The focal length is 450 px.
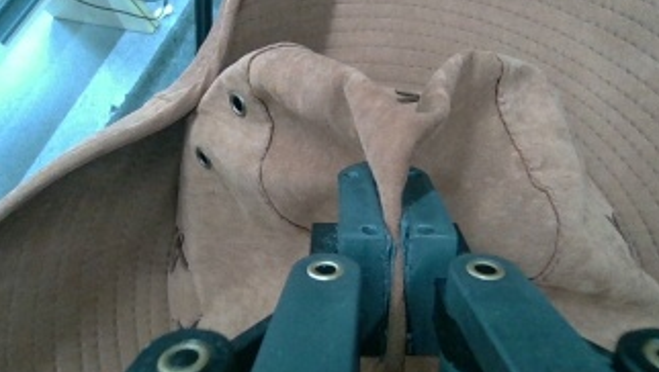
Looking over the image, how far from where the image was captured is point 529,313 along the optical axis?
6.2cm

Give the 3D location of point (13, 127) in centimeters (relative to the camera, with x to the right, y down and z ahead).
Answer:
(-111.5, -20.6, 156.1)

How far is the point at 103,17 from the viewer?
1.611m

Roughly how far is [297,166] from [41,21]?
6.926 ft

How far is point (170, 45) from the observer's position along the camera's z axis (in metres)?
1.554

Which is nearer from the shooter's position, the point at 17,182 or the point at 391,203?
the point at 391,203

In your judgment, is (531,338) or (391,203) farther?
(391,203)

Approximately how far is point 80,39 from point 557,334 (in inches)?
77.78

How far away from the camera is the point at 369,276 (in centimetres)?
8.2

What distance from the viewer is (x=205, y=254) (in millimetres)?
161

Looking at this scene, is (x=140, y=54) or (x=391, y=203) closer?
(x=391, y=203)

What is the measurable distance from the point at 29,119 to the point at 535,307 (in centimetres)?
186.4

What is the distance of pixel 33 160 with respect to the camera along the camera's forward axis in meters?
1.472

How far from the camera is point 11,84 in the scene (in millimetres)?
1659

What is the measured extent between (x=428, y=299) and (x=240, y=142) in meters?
0.077

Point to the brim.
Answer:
(617, 52)

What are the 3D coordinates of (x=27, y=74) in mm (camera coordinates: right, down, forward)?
(-1136, -420, 1659)

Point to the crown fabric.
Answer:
[393,148]

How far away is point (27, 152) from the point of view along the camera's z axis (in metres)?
1.497
